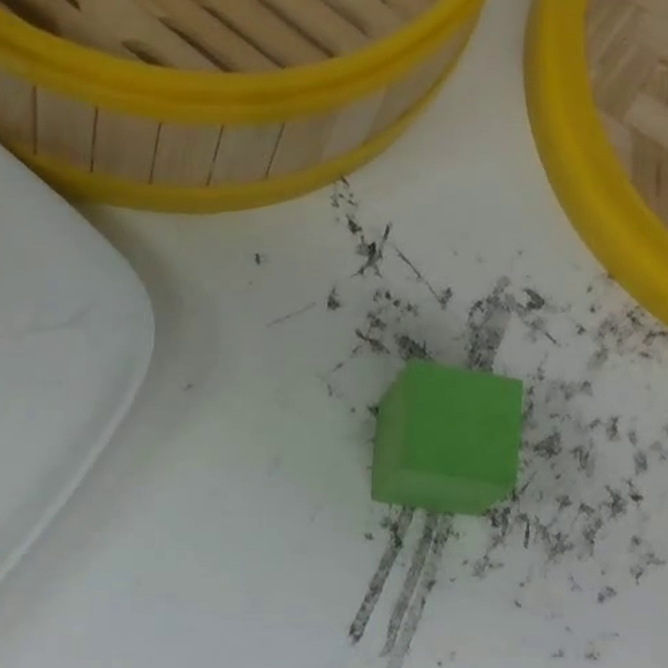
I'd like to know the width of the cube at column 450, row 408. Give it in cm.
4.3 centimeters
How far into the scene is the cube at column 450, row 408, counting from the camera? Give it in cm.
The camera is 35.4 centimeters from the cube at column 450, row 408.
